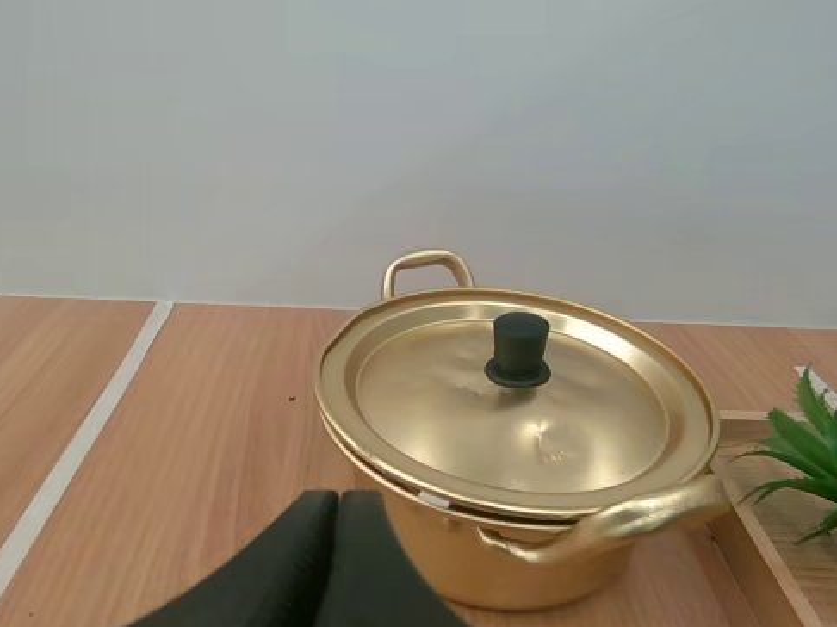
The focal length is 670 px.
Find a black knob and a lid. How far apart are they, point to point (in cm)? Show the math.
Black knob: pixel (517, 364), depth ~ 27.9 cm
Lid: pixel (502, 402), depth ~ 27.2 cm
Difference in the image plane ~ 1.7 cm
Depth difference = 27.9 - 27.2 = 0.7 cm
Distance = sqrt(difference in the image plane**2 + depth difference**2) = sqrt(1.7**2 + 0.7**2) = 1.8 cm
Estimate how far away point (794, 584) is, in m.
0.263
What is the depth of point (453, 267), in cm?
37.1
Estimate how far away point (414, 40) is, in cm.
40.1
